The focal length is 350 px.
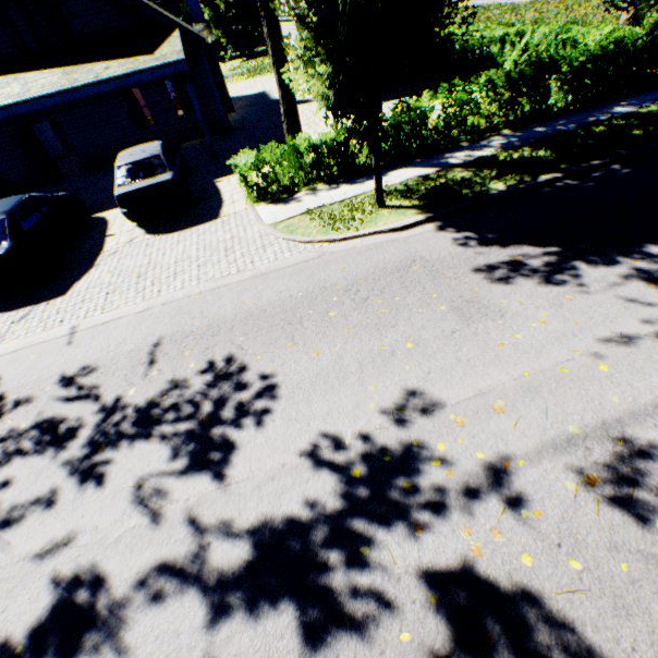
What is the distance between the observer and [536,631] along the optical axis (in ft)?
9.32

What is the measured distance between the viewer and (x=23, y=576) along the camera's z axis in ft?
12.7

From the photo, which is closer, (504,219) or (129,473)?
(129,473)

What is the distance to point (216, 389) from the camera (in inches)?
211

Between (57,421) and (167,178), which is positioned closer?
(57,421)

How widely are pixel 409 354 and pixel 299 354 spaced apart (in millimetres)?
1717

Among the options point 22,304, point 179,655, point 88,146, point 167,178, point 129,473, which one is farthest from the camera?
point 88,146

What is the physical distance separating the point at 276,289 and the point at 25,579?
5.31 m

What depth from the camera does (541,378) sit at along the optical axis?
14.8 ft

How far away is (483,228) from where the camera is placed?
7.28 meters

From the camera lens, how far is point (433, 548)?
3.38 metres

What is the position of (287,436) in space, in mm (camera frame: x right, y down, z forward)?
(-551, 1413, 4551)

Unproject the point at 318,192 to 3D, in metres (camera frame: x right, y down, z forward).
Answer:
(-0.29, -3.82, 9.84)

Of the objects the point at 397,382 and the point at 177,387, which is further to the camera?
the point at 177,387

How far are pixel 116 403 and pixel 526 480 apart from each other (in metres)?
5.80

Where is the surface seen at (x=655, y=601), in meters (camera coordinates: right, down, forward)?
(2.70, 2.26, 2.84)

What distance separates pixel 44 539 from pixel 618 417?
272 inches

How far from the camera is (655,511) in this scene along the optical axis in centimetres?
328

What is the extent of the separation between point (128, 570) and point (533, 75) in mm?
13903

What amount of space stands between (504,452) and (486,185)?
6.75 meters

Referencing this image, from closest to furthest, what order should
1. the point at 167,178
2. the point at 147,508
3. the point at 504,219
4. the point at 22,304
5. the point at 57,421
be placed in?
1. the point at 147,508
2. the point at 57,421
3. the point at 504,219
4. the point at 22,304
5. the point at 167,178

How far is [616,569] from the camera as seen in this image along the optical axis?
3033 millimetres

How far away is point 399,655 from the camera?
288 cm
